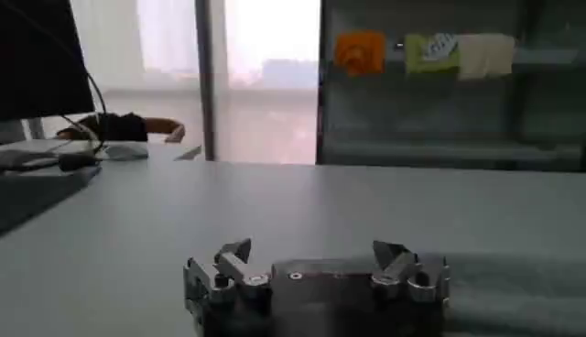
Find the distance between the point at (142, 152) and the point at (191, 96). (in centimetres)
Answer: The estimated distance from the point at (191, 96) to the point at (142, 152) is 119.7 cm.
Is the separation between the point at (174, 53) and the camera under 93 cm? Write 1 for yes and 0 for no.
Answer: 0
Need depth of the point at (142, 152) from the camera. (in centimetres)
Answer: From the viewpoint of this photo, the point at (142, 152) is 76.6 cm away.
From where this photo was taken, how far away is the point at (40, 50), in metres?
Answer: Along the camera's viewing axis, the point at (40, 50) is 0.785 m out.
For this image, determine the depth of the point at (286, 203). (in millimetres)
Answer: From the viewpoint of this photo, the point at (286, 203) is 489 mm away.
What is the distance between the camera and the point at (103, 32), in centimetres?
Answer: The point at (103, 32) sits 180.9 cm from the camera.
